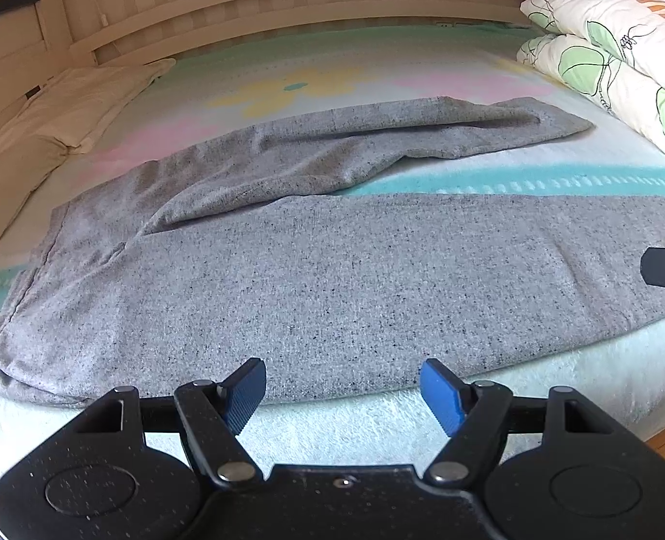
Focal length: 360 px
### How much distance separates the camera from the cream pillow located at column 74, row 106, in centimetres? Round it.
71 centimetres

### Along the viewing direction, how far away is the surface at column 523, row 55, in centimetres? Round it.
68 centimetres

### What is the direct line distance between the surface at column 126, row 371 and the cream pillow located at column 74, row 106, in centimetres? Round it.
89 centimetres

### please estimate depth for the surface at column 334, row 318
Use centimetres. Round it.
23 centimetres

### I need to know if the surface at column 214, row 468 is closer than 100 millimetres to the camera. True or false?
True

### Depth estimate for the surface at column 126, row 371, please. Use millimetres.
210 millimetres

